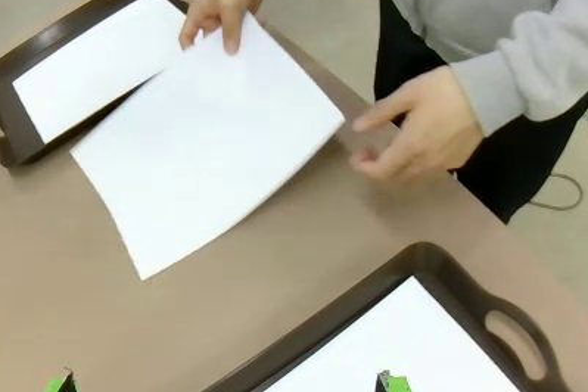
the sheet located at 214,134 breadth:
11.6 inches
